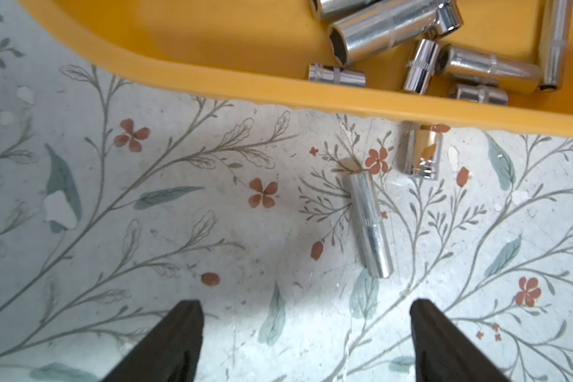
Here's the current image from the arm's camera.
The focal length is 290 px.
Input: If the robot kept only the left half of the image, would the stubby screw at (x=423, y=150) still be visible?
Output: no
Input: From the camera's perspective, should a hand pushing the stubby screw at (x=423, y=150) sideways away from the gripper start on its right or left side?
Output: left
